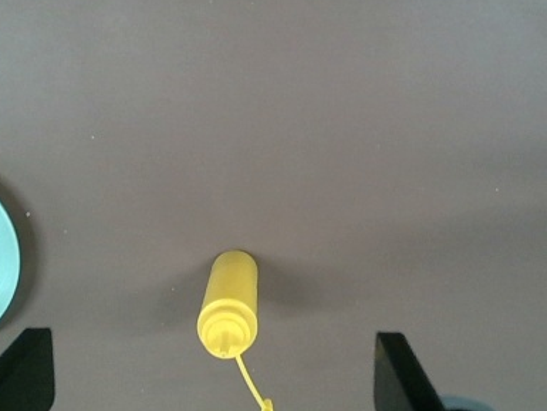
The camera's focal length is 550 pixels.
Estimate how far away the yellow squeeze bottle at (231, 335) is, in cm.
42.7
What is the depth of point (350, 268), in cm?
56.9
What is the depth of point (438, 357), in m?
0.58
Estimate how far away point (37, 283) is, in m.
0.57
